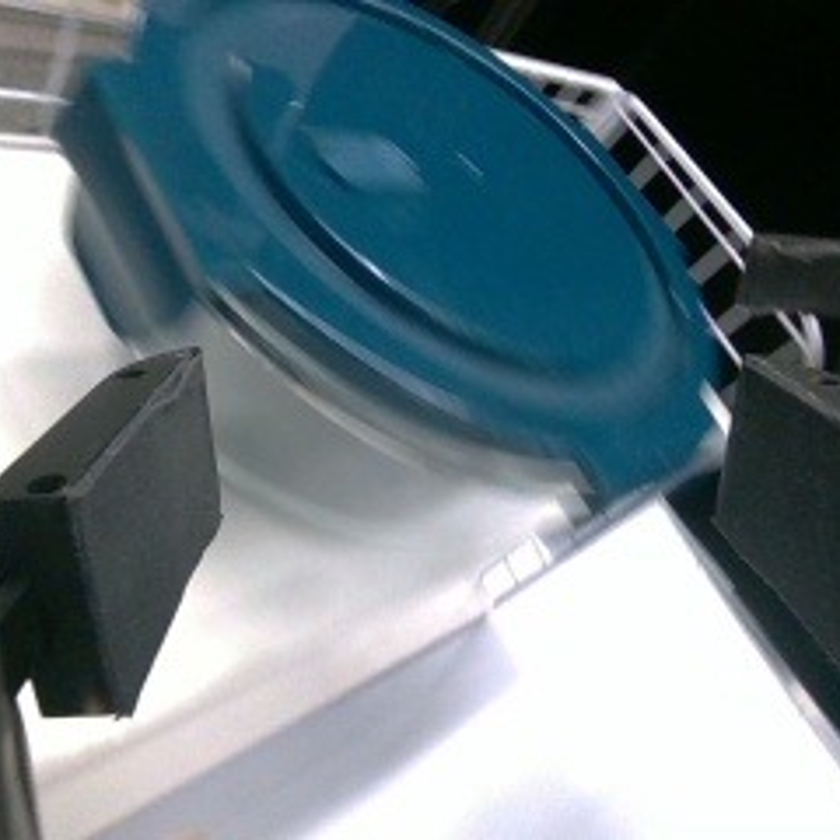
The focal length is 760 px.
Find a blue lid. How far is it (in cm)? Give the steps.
Pixel: (421, 239)
Endpoints: (138, 43), (706, 422)
Size in pixels = √((706 - 138)² + (422 - 43)²) = 683 px
Physical size ≈ 13.5 cm
Depth = focal length · physical size / size in pixels = 760 · 13.5 / 683 = 15.0 cm
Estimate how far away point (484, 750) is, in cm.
40.8
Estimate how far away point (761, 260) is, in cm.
24.2
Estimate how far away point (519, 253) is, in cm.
16.3
